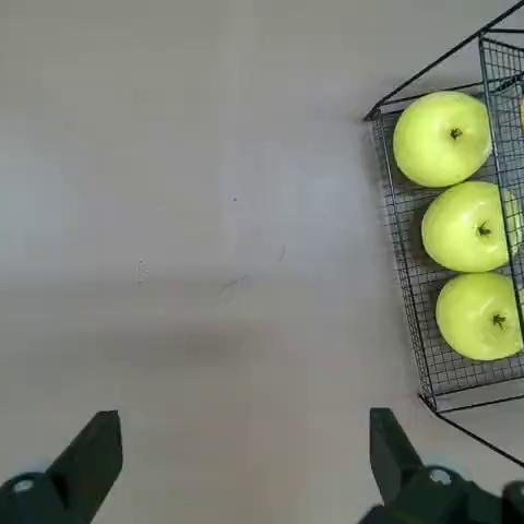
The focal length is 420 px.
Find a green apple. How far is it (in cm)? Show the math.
Pixel: (441, 141)
Opposite edges: (435, 93), (447, 185)
Apparent size = sqrt((447 - 435)^2 + (185 - 93)^2) = 93 px
Real size: about 10.4 cm
Depth = focal length * real size / apparent size = 420 * 10.4 / 93 = 47.0 cm
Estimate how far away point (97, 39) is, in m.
0.560
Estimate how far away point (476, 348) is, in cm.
49.5
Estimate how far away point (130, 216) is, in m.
0.575
